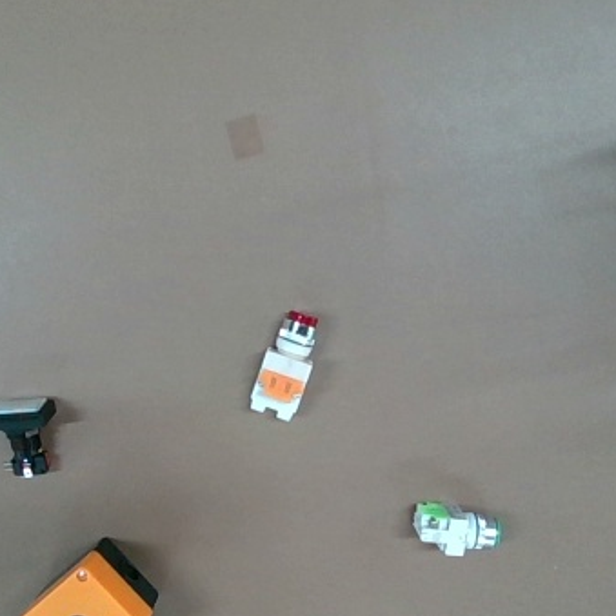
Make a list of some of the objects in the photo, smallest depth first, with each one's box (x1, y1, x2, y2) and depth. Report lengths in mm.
white and orange connector: [249, 311, 318, 422], 534 mm
white and green connector: [412, 502, 503, 556], 543 mm

